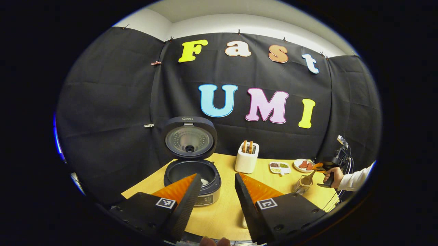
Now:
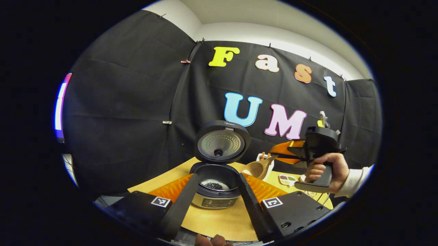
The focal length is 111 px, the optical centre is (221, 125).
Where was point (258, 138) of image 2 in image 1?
[240, 126]
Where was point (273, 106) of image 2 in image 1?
[250, 90]
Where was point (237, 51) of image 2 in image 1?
[205, 43]
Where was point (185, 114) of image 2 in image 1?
[165, 114]
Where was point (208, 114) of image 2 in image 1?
[186, 110]
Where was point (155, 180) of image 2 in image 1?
[143, 183]
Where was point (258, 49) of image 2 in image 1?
[227, 37]
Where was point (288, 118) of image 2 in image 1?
[268, 101]
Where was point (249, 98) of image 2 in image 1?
[223, 87]
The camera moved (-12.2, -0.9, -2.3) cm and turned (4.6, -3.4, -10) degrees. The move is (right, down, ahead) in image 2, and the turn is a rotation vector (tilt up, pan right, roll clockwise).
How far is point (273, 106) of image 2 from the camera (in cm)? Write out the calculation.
Match in image 1: (250, 90)
Lens distortion: too large to triangulate
Depth ~ 89.4 cm
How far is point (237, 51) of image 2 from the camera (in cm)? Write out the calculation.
Match in image 1: (205, 43)
Lens distortion: too large to triangulate
Depth ~ 91.9 cm
